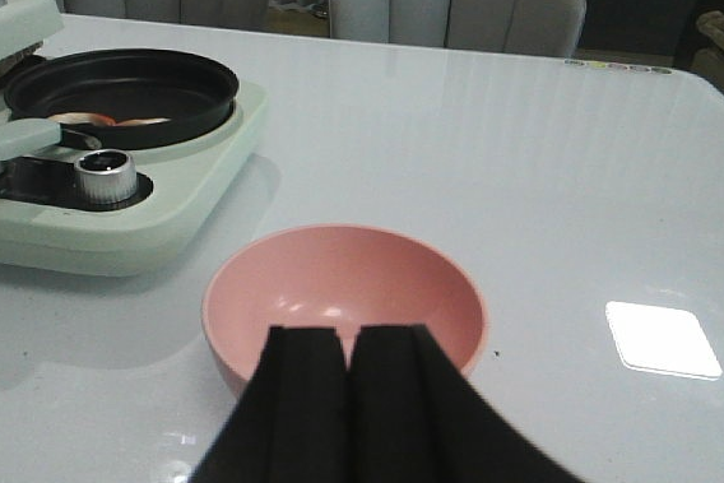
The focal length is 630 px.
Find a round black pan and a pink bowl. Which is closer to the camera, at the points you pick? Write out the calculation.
Round black pan: pixel (140, 83), depth ≈ 54.4 cm
Pink bowl: pixel (347, 278), depth ≈ 37.0 cm
Depths: 37.0 < 54.4
Answer: pink bowl
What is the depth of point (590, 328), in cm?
38.5
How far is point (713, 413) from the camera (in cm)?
33.3
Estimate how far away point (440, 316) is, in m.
0.331
